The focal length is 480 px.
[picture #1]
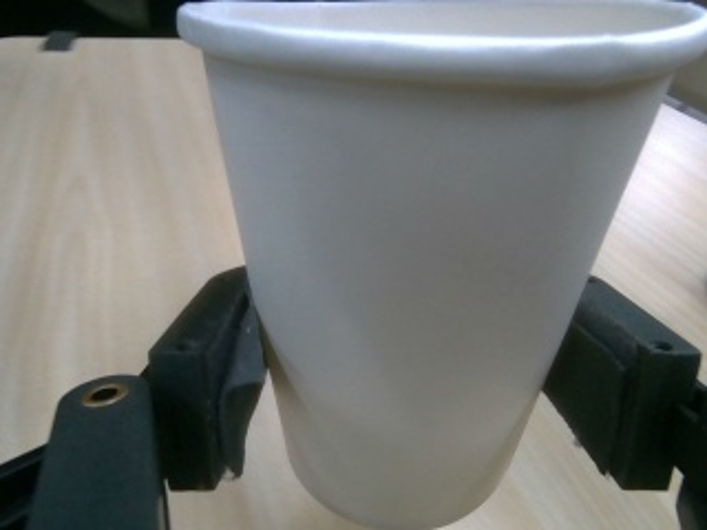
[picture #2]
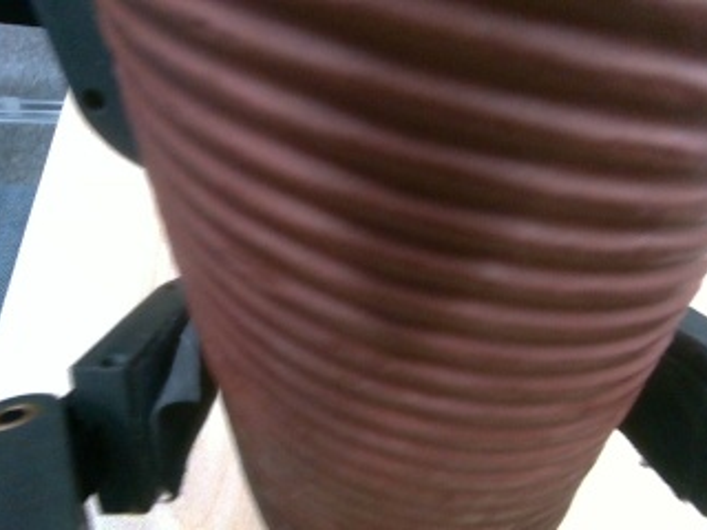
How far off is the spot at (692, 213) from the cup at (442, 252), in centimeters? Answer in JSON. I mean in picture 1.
{"value_cm": 33.4}
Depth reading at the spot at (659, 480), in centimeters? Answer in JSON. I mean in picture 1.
{"value_cm": 7.1}
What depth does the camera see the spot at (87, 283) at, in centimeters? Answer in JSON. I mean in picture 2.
{"value_cm": 17.2}
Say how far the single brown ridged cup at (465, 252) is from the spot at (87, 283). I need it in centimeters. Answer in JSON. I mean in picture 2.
{"value_cm": 16.7}
